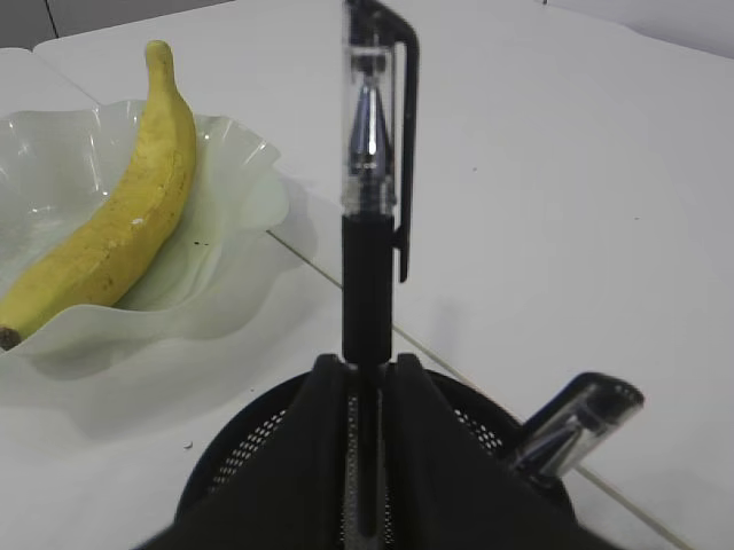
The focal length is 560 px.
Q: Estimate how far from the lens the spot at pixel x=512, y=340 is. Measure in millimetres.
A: 296 mm.
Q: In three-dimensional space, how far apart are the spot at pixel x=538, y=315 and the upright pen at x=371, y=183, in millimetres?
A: 232 mm.
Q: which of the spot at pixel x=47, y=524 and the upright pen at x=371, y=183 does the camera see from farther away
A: The spot at pixel x=47, y=524.
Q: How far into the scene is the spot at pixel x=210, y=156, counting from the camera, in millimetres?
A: 366 mm.
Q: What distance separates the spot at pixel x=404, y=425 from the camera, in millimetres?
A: 88 mm.
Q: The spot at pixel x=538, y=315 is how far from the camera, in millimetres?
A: 311 mm.
